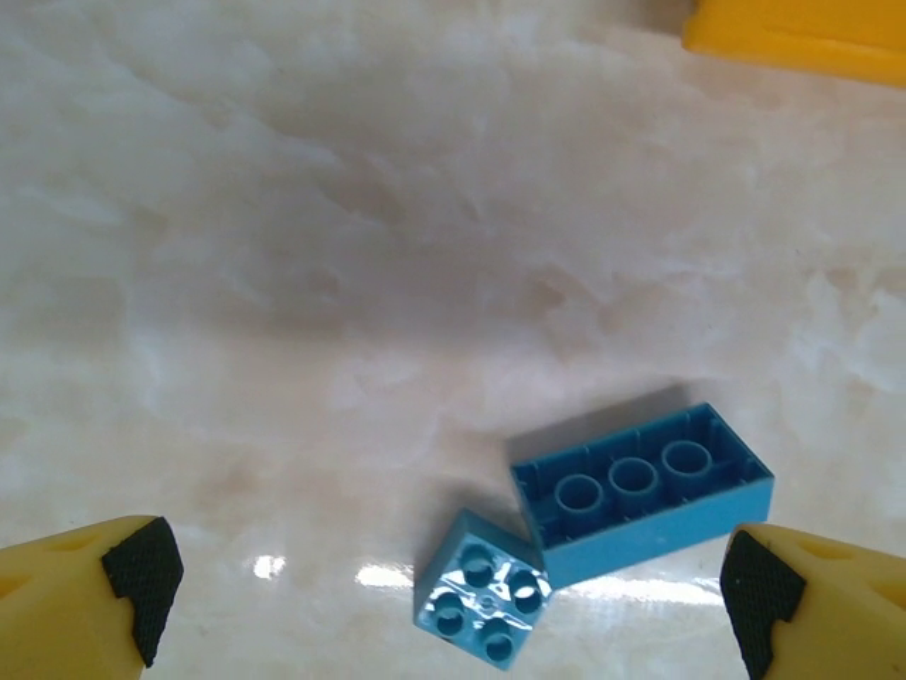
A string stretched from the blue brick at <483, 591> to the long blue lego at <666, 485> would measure 6.0 centimetres.
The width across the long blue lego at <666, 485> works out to 3.6 centimetres.
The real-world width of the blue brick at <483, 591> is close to 3.4 centimetres.
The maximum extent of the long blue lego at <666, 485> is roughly 6.5 centimetres.
